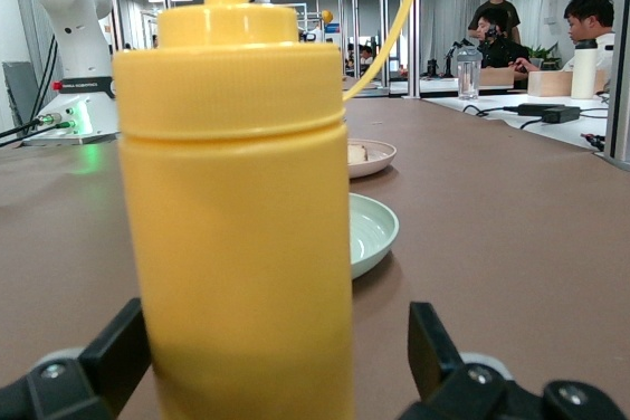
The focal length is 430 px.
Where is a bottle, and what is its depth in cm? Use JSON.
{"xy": [234, 143], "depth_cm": 9.8}
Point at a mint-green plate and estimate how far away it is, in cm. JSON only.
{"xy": [374, 223], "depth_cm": 38.6}
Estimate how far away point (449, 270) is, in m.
0.33
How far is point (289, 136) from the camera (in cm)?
10.3
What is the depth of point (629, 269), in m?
0.32
